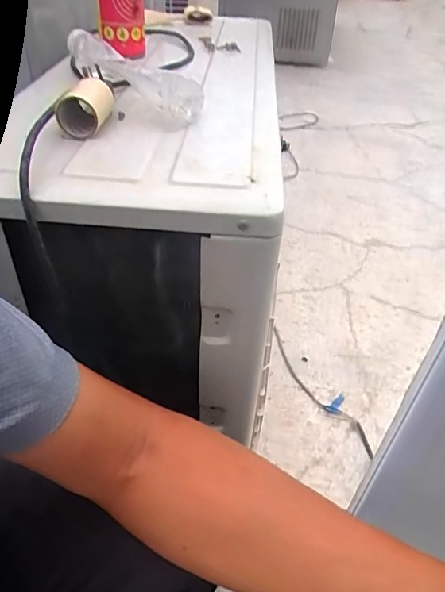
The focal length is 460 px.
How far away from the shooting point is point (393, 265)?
1577 mm

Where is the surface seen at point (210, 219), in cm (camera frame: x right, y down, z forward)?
(-0.9, -5.8, 35.0)

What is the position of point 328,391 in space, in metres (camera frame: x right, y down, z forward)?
(0.252, 0.228, 1.092)

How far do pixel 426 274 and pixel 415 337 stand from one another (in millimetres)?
385

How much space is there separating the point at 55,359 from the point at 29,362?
0.83 inches

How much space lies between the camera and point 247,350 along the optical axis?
1.453 feet

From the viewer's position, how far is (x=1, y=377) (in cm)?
26.7

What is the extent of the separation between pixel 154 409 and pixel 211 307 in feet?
0.35

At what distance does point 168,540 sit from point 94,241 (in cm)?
23.4

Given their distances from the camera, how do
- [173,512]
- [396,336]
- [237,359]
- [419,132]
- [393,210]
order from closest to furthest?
[173,512], [237,359], [396,336], [393,210], [419,132]

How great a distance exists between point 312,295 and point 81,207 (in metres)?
1.09

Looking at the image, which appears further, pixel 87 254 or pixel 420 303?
pixel 420 303

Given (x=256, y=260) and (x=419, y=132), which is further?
(x=419, y=132)

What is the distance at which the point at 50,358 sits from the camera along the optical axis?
294 mm

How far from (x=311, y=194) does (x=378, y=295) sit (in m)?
0.66

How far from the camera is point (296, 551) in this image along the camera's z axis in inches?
11.26

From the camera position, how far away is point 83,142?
43.9cm

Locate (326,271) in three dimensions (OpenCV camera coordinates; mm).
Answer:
(346, -83, 1531)

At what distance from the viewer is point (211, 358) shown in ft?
1.49

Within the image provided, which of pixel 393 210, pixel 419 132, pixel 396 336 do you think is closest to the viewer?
pixel 396 336

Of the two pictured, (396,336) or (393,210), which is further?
(393,210)

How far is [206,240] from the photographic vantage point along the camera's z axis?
0.37 m

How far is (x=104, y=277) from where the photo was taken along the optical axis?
41.1cm
